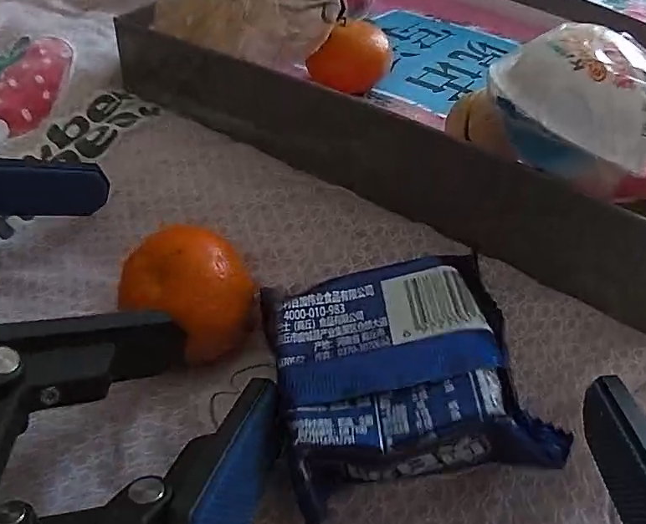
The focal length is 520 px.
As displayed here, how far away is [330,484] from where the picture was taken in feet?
0.351

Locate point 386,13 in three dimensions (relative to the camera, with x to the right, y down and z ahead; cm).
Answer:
(3.5, -16.0, 30.4)

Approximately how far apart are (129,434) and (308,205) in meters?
0.094

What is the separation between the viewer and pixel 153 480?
8.1 centimetres

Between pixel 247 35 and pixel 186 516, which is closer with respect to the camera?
pixel 186 516

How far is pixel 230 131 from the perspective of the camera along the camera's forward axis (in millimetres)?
205

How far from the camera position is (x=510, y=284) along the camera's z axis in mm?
150

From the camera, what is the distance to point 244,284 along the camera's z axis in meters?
0.141

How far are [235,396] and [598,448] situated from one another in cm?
9.1

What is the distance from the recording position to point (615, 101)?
0.353ft

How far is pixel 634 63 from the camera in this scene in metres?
0.109

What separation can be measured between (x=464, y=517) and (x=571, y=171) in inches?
3.73

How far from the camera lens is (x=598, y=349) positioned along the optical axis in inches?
5.20

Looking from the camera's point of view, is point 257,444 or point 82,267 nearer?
point 257,444

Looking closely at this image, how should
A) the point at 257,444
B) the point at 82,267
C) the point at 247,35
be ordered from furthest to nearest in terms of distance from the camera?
the point at 247,35 → the point at 82,267 → the point at 257,444

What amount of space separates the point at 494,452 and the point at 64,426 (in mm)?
113

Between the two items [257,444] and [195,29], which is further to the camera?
[195,29]

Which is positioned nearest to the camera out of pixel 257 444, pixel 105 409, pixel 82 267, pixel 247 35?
pixel 257 444

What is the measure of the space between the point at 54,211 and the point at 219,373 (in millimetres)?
85

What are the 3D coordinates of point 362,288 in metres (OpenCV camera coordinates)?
(0.010, 0.007, 0.128)

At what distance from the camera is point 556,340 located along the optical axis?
0.135m

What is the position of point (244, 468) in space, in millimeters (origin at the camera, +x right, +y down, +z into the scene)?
(-17, 40, 95)

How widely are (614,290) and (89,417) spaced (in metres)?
0.156
